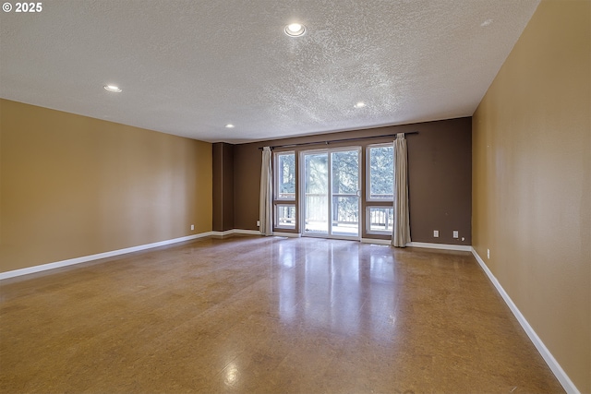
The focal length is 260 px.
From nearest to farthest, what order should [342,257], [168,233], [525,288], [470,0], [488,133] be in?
1. [470,0]
2. [525,288]
3. [488,133]
4. [342,257]
5. [168,233]

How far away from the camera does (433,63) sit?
8.91 feet

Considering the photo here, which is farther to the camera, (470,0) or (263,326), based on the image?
(263,326)

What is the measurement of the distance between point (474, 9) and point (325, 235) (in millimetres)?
5101

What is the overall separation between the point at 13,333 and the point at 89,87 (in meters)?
2.73

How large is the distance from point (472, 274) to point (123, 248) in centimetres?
593

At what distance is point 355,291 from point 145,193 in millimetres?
4651

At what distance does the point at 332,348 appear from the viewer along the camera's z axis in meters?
1.97

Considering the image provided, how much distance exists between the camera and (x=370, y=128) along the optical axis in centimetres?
570

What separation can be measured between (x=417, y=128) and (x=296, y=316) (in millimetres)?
4473

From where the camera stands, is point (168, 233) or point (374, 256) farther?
point (168, 233)

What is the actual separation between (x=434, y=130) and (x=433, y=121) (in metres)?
0.18

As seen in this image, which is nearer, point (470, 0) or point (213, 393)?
point (213, 393)

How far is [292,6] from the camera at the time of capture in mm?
1867

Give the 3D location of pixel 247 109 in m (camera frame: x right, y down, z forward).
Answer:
(-0.78, -1.41, 4.22)

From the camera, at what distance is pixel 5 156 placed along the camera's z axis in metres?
3.61

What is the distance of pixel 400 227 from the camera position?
17.4 feet

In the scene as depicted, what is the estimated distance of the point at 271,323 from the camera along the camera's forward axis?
2.35 meters

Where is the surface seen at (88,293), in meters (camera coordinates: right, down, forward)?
(-2.43, 1.13, 3.07)

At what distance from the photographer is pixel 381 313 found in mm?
2523

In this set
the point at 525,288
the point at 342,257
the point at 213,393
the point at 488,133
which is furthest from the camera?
the point at 342,257

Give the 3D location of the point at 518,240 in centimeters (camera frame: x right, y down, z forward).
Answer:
(197, 38, 232)

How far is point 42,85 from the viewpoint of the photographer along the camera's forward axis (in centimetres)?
316
